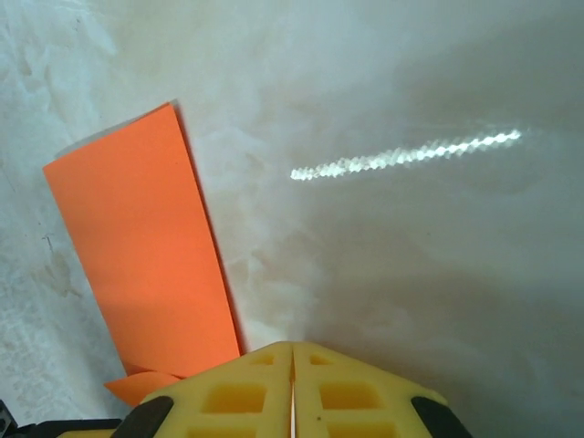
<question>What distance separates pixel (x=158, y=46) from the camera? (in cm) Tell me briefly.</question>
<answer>Relative to the camera, pixel (x=158, y=46) sits at a depth of 10.0 centimeters.</answer>
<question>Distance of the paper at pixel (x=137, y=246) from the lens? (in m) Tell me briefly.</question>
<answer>Measured from the camera, the paper at pixel (x=137, y=246) is 0.136 meters away.</answer>
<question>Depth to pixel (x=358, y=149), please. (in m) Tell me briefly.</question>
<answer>The estimated depth of pixel (x=358, y=149) from the camera is 0.073 meters.</answer>
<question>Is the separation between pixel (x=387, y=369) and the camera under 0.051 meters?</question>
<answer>nope</answer>
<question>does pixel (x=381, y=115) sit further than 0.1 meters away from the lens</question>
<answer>nope</answer>
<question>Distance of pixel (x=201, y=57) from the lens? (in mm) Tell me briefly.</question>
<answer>Seen from the camera, pixel (x=201, y=57) lies at a depth of 91 millimeters.</answer>
